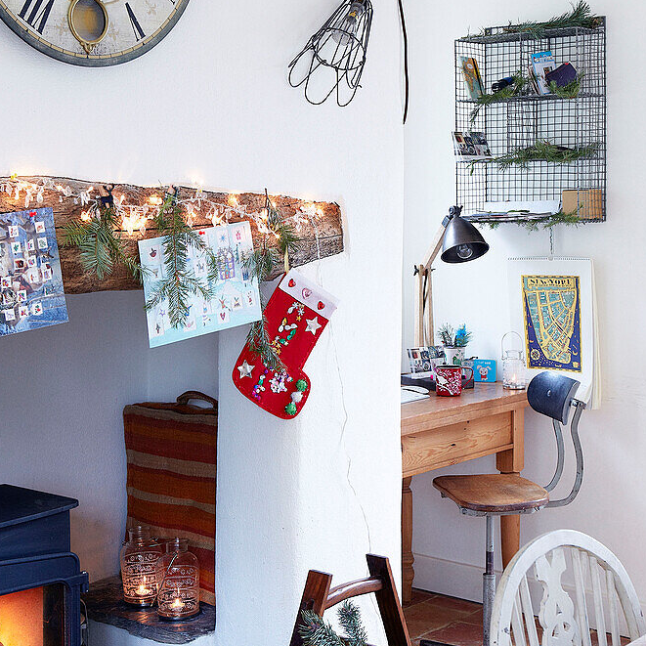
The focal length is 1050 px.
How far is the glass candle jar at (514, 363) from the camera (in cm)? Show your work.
Endpoints: (513, 331), (515, 389)
True size: about 22.1 cm
Apparent size = sqrt((515 - 513)^2 + (389 - 331)^2) = 58 px
Distance = focal length * true size / apparent size = 1050 * 22.1 / 58 = 400.1 cm
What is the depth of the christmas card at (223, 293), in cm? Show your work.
Endpoints: (144, 299), (258, 281)
True size: about 25.5 cm
Apparent size = sqrt((258 - 144)^2 + (299 - 281)^2) = 115 px
Distance = focal length * true size / apparent size = 1050 * 25.5 / 115 = 232.8 cm
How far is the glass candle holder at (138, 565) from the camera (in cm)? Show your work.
Endpoints: (143, 525), (134, 605)
True size: about 23.0 cm
Apparent size = sqrt((143 - 134)^2 + (605 - 525)^2) = 81 px
Distance = focal length * true size / apparent size = 1050 * 23.0 / 81 = 298.1 cm
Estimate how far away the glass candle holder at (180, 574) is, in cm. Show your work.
Endpoints: (177, 538), (177, 620)
True size: about 22.8 cm
Apparent size = 620 - 538 = 82 px
Distance = focal length * true size / apparent size = 1050 * 22.8 / 82 = 292.0 cm
